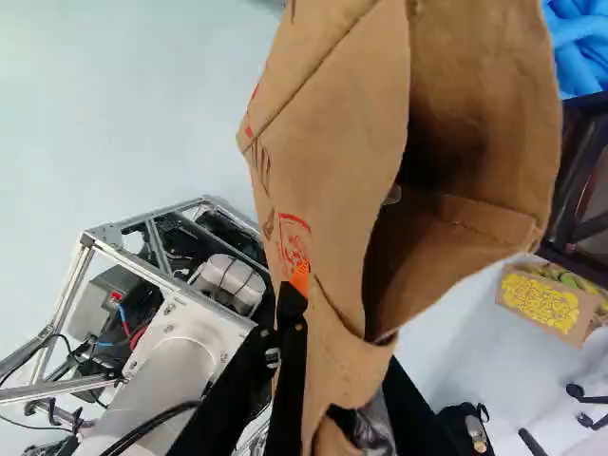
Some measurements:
Find how much deeper the spot at pixel (500, 296) is than the spot at pixel (104, 431) in this image.

The gap is 34.0 inches.

I need to know which is nearer the camera, the spot at pixel (499, 336) or the spot at pixel (227, 255).

The spot at pixel (227, 255) is nearer the lens.

i need the depth for the spot at pixel (86, 83)

I'd estimate 30.5 inches.

Give me the range from the camera to the spot at pixel (445, 348).

The spot at pixel (445, 348) sits about 47.6 inches away.

